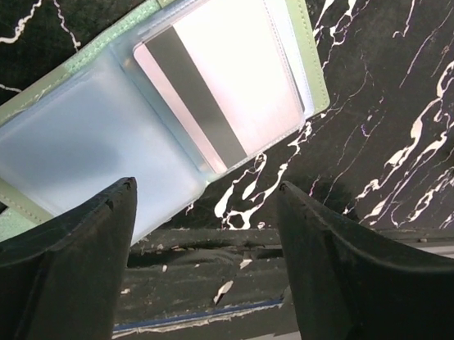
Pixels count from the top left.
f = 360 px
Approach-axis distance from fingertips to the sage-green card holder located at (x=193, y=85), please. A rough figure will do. 0.04 meters.
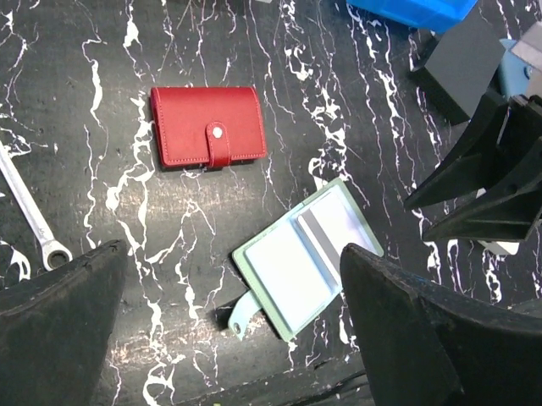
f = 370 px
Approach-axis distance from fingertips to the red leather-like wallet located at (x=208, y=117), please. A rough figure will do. 0.20 meters.
